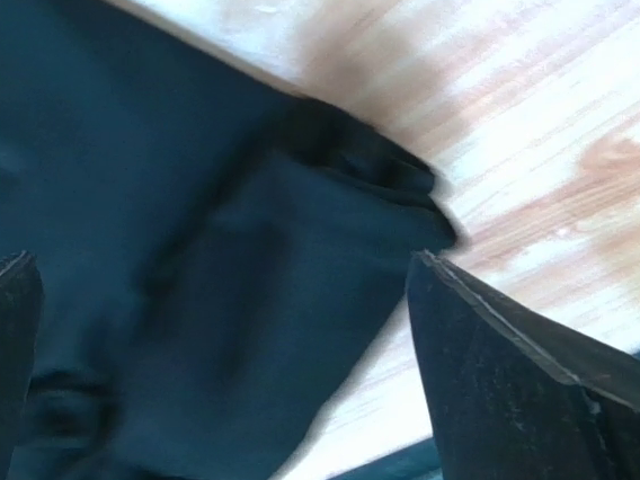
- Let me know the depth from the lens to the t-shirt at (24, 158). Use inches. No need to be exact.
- 9in
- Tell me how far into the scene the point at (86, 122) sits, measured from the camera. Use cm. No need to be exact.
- 23cm
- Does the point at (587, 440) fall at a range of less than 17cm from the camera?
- yes
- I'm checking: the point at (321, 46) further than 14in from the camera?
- no
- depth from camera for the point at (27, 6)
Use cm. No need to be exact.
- 21cm
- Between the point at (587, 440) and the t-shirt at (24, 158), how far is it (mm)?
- 206mm
